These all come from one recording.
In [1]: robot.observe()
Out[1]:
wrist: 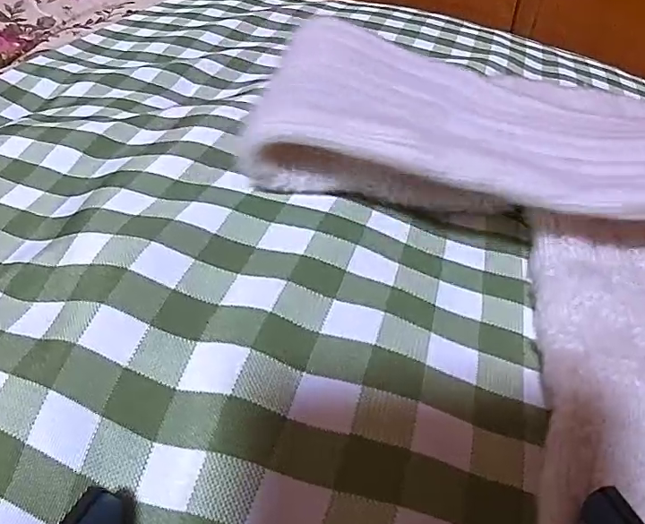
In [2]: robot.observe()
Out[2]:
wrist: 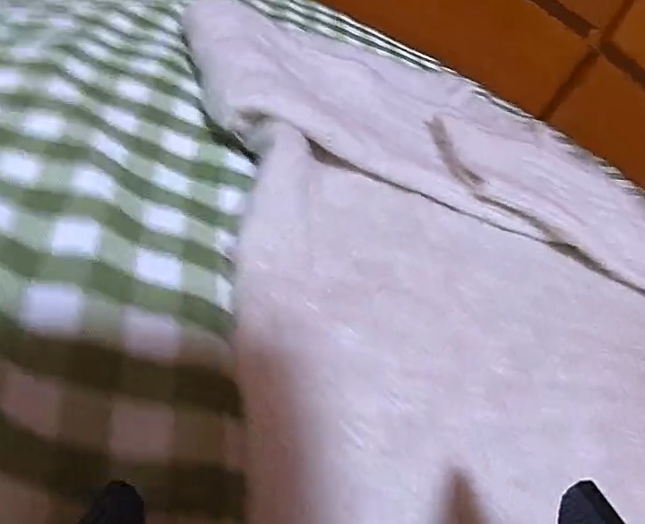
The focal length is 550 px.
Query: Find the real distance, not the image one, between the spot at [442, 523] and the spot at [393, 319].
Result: 7.3 cm
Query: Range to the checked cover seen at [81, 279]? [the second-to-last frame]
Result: 14.8 cm
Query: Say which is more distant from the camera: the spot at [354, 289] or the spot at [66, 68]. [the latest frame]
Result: The spot at [66, 68]
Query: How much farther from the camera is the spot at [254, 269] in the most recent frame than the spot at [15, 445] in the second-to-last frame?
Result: 7.1 cm
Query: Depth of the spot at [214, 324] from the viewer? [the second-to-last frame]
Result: 13.7 cm
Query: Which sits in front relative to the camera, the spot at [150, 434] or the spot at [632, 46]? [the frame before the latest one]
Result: The spot at [150, 434]
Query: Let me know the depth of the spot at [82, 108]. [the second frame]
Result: 20.1 cm
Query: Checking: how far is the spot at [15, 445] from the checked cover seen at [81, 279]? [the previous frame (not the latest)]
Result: 5.6 cm
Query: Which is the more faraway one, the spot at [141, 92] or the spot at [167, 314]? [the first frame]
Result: The spot at [141, 92]
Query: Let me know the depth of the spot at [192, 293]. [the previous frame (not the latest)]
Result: 14.6 cm
